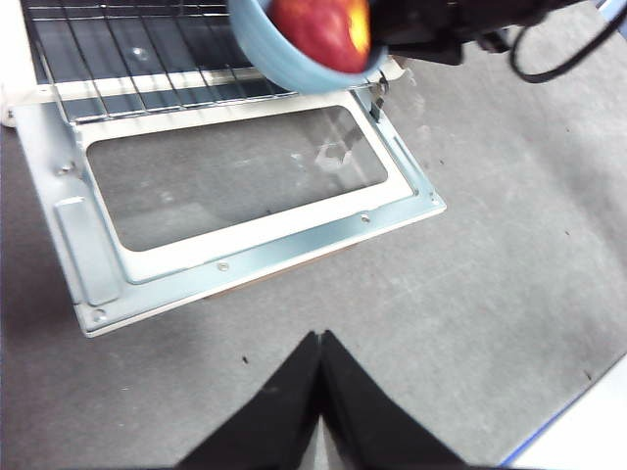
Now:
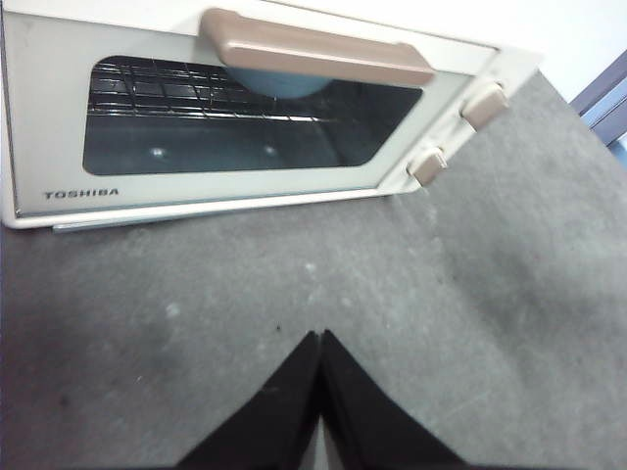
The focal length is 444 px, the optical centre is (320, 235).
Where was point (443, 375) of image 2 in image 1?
[428, 248]
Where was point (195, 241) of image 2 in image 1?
[182, 136]
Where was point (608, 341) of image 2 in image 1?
[599, 215]
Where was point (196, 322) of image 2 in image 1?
[190, 207]
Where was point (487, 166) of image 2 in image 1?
[480, 53]
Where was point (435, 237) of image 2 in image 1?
[422, 125]
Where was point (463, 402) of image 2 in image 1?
[447, 270]
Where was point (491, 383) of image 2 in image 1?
[475, 253]
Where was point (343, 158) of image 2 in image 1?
hidden
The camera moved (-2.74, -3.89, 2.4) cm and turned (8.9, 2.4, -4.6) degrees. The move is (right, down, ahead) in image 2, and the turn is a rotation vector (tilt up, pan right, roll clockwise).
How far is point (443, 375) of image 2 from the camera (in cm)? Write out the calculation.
Same point in image 1: (428, 248)
Lens distortion: small
Without the rotation = (428, 248) rotated by (-8.9, -2.4, 4.6) degrees = (406, 325)
Disparity in y = 325 - 375 = -50 px
Pixels from centre = 325 - 235 = 90 px
Depth = (focal length * move down - pixels from centre * move ahead) / disparity = (444 * (-3.89) - 90 * 2.4) / (-50) = (-1727.16 - 216) / (-50) = -1943.16 / (-50) = 38.9 cm
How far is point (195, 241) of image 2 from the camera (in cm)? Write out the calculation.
Same point in image 1: (182, 136)
Lens distortion: small
Without the rotation = (182, 136) rotated by (-8.9, -2.4, 4.6) degrees = (171, 194)
Disparity in y = 194 - 241 = -47 px
Pixels from centre = 194 - 235 = -41 px
Depth = (focal length * move down - pixels from centre * move ahead) / disparity = (444 * (-3.89) - (-41) * 2.4) / (-47) = (-1727.16 - (-98.4)) / (-47) = -1628.76 / (-47) = 34.7 cm
